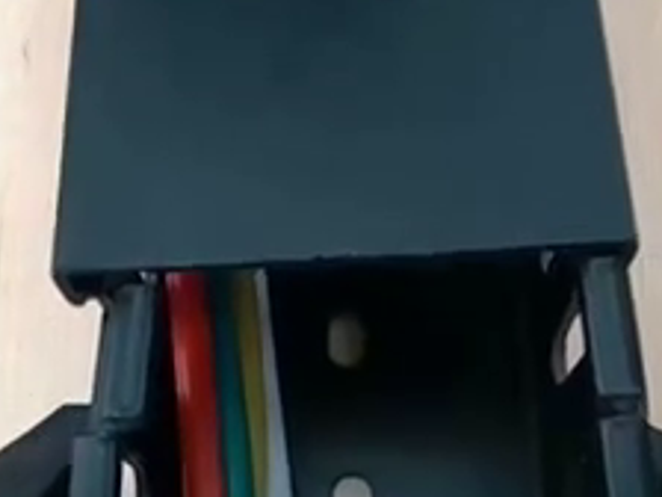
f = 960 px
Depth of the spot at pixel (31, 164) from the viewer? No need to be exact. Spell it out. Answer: fourteen centimetres
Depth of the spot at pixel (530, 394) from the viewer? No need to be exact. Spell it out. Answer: eleven centimetres
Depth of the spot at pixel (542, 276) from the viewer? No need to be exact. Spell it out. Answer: ten centimetres
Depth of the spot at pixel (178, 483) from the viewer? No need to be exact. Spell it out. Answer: nine centimetres
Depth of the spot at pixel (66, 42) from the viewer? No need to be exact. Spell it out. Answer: fifteen centimetres
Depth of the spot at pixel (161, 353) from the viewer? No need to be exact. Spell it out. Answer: nine centimetres
